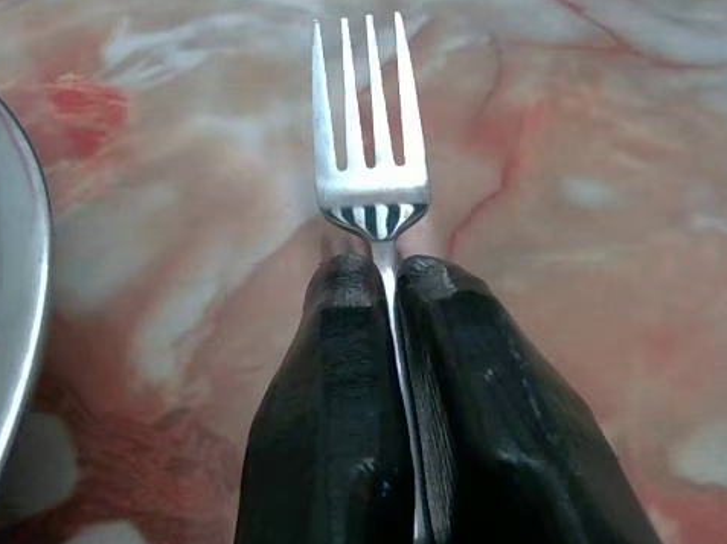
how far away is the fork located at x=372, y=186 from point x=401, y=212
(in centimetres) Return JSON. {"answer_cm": 0.9}
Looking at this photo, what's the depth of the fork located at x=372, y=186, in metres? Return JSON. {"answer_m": 0.133}
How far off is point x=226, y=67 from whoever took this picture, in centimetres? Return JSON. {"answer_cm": 19.1}
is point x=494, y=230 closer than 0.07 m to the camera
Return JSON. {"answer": false}
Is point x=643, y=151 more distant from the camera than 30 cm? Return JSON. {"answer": false}
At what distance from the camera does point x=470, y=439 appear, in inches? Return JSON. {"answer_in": 2.5}
